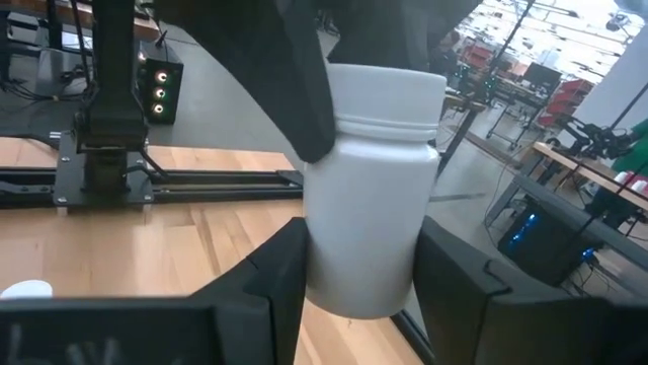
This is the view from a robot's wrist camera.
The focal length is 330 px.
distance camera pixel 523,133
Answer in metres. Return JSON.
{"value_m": 3.874}

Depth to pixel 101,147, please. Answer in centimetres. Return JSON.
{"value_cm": 46.2}

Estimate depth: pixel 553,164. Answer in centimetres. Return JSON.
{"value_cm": 287.3}

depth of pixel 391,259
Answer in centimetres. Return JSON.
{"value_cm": 9.3}

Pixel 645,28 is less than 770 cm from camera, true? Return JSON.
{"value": true}

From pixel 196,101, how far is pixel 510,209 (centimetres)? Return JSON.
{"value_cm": 313.7}

